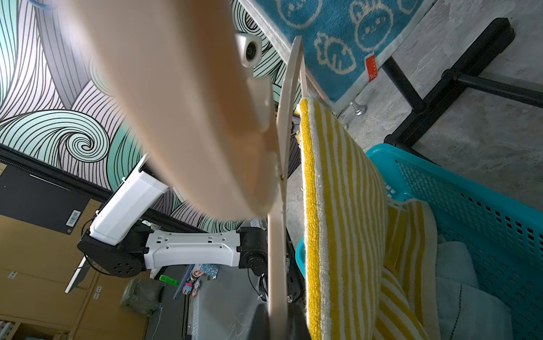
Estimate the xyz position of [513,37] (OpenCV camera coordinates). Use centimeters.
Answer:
(44.6, -22.7, 45.5)

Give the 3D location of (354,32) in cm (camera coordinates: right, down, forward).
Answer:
(10.3, -15.8, 30.8)

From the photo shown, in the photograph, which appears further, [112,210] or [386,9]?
[112,210]

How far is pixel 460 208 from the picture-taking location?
34.3 cm

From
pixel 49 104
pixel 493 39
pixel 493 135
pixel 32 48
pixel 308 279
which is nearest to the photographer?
pixel 308 279

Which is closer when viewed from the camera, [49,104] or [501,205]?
[501,205]

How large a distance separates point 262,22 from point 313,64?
3.09 inches

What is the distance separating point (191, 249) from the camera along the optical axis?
0.518 metres

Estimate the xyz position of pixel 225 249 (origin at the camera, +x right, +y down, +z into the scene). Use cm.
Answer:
(-9.9, 16.3, 53.5)

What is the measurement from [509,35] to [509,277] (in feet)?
1.342

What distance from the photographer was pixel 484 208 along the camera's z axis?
294 millimetres

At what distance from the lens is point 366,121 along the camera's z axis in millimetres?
657

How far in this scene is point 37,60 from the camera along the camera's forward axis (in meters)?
0.565

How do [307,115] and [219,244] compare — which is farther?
[219,244]

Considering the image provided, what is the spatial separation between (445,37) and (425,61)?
0.065 m

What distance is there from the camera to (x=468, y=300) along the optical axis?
29.4 cm

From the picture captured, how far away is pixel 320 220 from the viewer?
0.170 meters

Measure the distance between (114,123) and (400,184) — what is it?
0.705 meters

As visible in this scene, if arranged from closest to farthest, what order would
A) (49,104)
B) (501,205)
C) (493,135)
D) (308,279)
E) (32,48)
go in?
(308,279), (501,205), (493,135), (32,48), (49,104)

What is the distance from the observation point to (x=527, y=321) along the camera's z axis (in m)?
0.279

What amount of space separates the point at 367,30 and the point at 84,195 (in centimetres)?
85.7

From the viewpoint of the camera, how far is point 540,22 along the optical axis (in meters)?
0.434

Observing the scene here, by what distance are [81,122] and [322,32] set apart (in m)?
0.651
